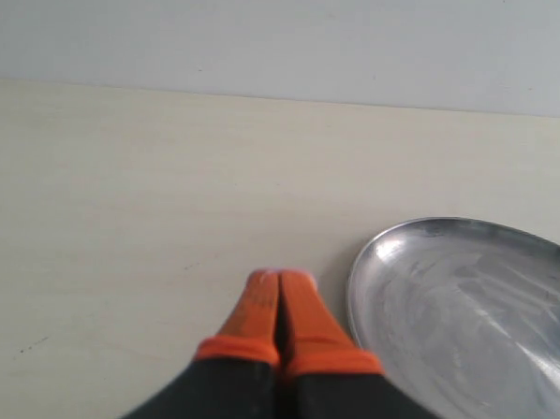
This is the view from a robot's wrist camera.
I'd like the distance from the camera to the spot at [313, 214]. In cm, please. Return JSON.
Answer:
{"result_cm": 45.4}
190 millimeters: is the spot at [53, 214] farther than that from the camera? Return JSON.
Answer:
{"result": true}
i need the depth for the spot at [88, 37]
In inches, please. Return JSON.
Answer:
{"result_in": 23.5}
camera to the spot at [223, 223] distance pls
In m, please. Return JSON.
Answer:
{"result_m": 0.428}
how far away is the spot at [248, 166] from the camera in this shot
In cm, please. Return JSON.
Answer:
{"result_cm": 51.2}
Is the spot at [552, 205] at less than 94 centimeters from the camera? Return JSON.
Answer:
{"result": true}
